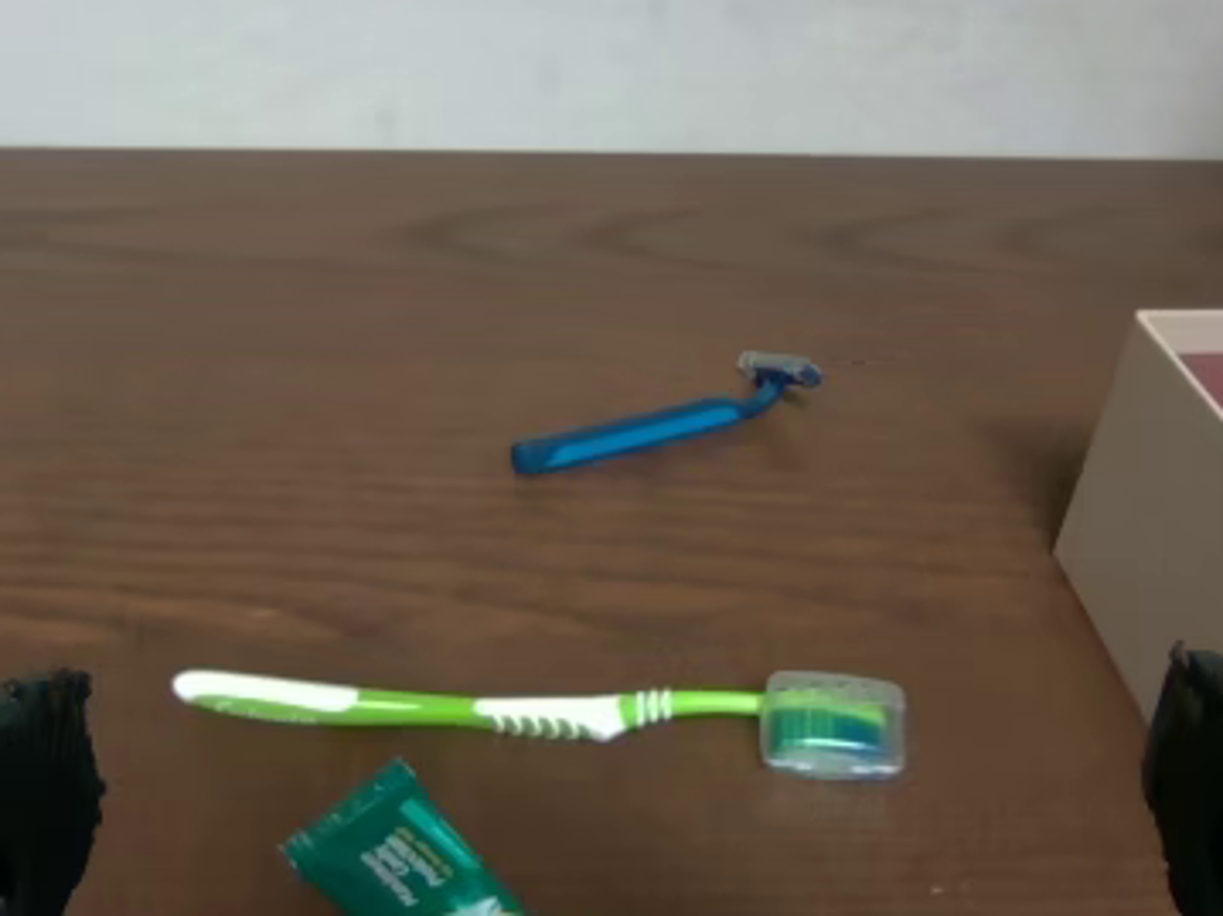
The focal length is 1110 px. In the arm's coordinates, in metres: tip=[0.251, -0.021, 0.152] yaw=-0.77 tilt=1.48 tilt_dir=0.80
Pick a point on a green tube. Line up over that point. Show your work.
Green tube: at (383, 853)
Where the gripper would land: below the image
Gap right in the image: about -0.039 m
Gap up in the image: about 0.088 m
Image right, in the arm's axes = (cos(yaw), sin(yaw)) = (cos(-0.77), sin(-0.77)) = (0.718, -0.696)
Image up, in the arm's axes = (-sin(yaw), cos(yaw)) = (0.696, 0.718)
Move = gap right * image right + gap up * image up = -0.039 * (0.718, -0.696) + 0.088 * (0.696, 0.718) = (0.033, 0.090) m
Target = tip + move = (0.251, -0.021) + (0.033, 0.090) = (0.284, 0.069) m
Distance to move = sqrt(0.033^2 + 0.090^2) = 0.096 m
Lined up before the move (within 0.02 m)? 0.096 >= 0.02, so no
